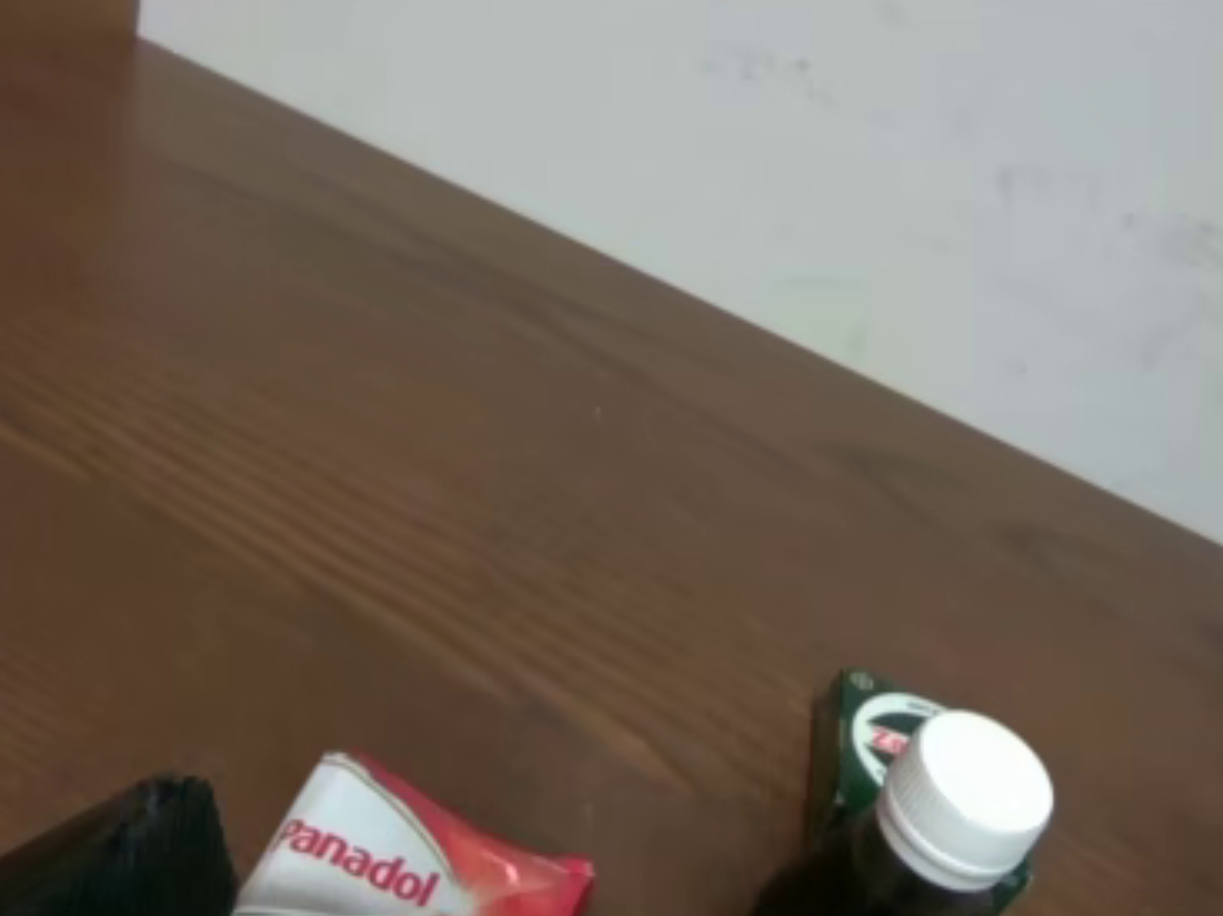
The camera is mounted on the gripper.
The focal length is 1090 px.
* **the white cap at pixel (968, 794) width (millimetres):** 29
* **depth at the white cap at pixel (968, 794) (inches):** 8.0
